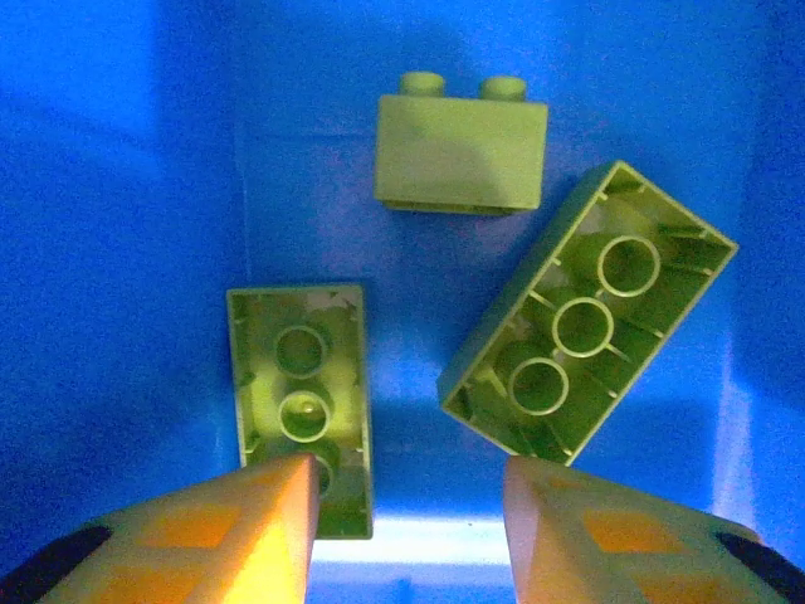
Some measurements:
**Suppose the lime green lego seen at x=624, y=261 were carried across to the other side of the gripper. Would the gripper then be to the left of it, as the camera sees it?**
no

**Were the photo reflected across its horizontal midline, where would the lime green lego seen at x=624, y=261 end up, right or left?**
right

